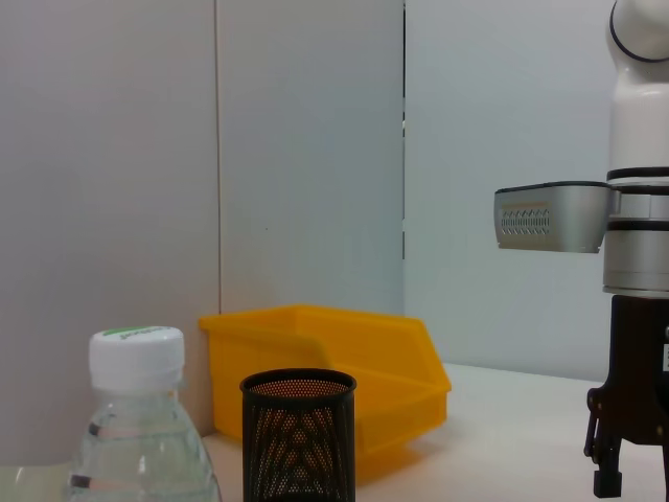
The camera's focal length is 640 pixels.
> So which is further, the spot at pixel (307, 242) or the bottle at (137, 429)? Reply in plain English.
The spot at pixel (307, 242) is farther.
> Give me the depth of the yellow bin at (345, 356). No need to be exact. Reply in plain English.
Its depth is about 0.68 m.
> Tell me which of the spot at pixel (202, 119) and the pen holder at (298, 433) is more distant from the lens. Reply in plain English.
The spot at pixel (202, 119) is farther.
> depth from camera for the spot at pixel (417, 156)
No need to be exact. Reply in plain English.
It's 0.99 m away.
